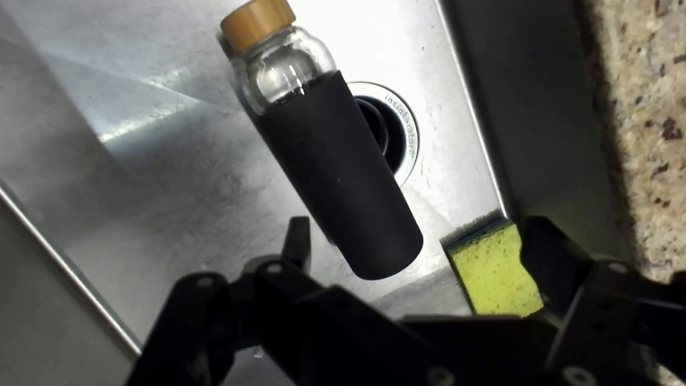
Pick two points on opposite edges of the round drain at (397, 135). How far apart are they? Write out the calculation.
Physical span ≈ 9.1 cm
Edges: (372, 83), (413, 166)
Span in pixels = sqrt((413 - 372)^2 + (166 - 83)^2) = 93 px
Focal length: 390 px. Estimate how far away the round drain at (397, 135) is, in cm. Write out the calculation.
Distance = focal length * physical span / span in pixels = 390 * 9.1 / 93 = 38.2 cm
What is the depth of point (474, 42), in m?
0.345
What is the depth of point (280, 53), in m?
0.281
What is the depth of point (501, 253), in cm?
42.3
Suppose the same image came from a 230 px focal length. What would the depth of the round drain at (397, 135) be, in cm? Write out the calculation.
Distance = focal length * physical span / span in pixels = 230 * 9.1 / 93 = 22.5 cm
